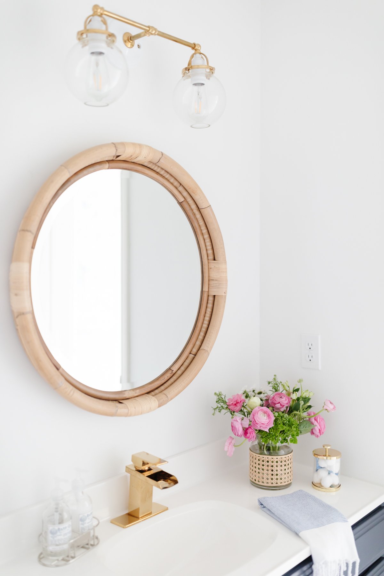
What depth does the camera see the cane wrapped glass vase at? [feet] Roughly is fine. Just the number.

6

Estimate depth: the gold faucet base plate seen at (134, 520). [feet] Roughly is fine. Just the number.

6

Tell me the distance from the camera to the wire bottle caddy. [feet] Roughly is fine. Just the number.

5

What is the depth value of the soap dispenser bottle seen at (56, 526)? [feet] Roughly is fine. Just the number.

5

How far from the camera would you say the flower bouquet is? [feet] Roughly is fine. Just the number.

6

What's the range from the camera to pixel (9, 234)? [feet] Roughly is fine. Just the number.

5

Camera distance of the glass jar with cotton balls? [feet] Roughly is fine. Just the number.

6

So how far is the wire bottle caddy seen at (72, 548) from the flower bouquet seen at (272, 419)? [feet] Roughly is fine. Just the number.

2

